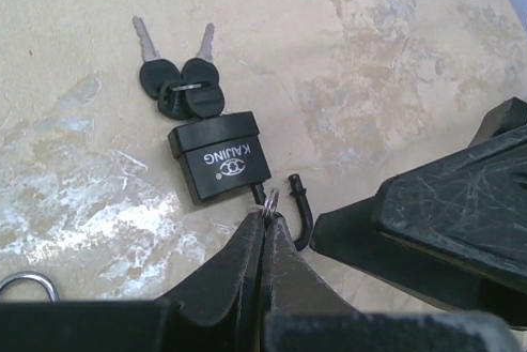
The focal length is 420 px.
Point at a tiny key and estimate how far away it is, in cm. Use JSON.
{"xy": [204, 100], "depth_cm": 27.3}
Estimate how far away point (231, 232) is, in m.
0.275
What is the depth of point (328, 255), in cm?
15.1
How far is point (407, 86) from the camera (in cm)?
40.0
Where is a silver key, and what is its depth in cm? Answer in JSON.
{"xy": [150, 52], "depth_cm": 28.4}
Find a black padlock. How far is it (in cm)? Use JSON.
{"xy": [219, 153], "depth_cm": 25.9}
